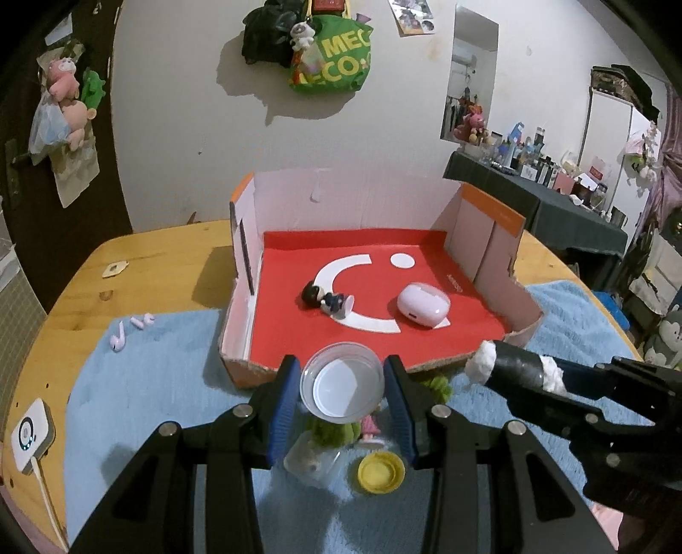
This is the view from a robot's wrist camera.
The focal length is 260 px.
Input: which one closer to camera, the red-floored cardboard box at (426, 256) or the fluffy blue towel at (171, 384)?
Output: the fluffy blue towel
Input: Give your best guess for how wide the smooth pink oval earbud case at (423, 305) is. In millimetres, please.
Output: 50 millimetres
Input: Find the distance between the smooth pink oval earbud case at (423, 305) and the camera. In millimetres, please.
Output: 239 millimetres
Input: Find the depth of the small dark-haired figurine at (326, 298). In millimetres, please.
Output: 251 millimetres
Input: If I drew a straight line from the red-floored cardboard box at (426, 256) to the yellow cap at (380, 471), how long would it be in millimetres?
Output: 282 millimetres
